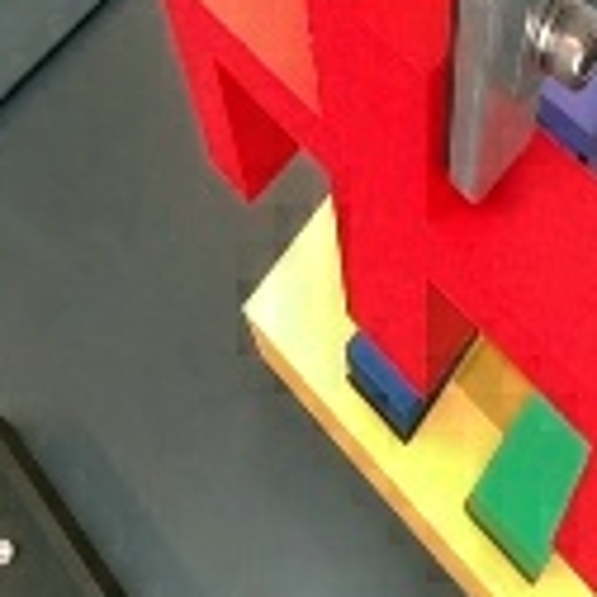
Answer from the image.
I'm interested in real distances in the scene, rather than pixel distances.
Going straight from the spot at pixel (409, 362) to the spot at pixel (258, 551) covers 23.0 cm.
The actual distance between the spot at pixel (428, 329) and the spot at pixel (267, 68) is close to 5.8 cm.
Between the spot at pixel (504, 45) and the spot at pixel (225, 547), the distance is 32.9 cm.
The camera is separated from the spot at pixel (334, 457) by 40.8 cm.
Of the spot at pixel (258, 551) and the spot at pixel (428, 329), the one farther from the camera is the spot at pixel (258, 551).
